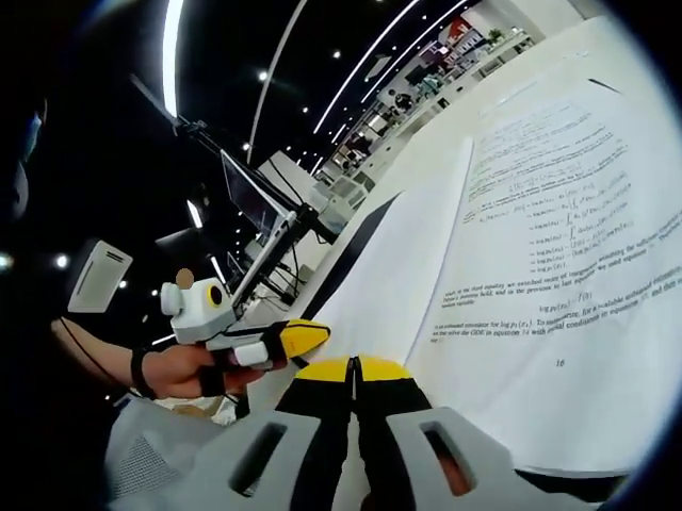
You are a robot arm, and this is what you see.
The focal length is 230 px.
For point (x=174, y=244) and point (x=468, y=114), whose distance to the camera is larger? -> Point (x=174, y=244)
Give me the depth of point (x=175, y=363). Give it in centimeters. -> About 18.0 cm
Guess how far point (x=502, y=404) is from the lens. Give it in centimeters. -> About 5.0 cm
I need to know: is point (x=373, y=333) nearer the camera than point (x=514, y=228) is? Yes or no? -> No
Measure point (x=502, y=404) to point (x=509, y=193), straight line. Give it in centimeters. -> About 12.5 cm
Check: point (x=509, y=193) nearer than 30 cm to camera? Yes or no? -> Yes
